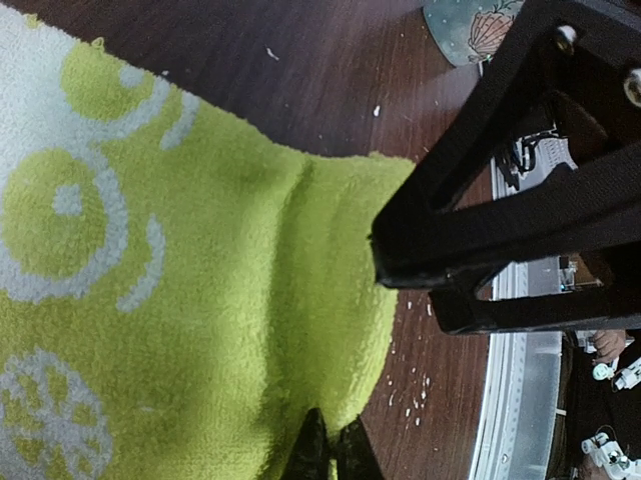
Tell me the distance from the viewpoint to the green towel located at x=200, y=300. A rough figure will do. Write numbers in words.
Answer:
seventy-six millimetres
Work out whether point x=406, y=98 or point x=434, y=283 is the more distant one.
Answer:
point x=406, y=98
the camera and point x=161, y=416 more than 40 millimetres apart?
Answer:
yes
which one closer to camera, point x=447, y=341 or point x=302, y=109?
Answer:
point x=302, y=109
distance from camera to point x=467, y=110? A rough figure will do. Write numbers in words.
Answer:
sixty-six millimetres
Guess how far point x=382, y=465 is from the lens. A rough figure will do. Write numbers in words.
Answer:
one hundred thirty-six millimetres
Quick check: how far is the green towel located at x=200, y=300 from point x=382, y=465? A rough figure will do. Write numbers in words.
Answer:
one hundred twenty-one millimetres
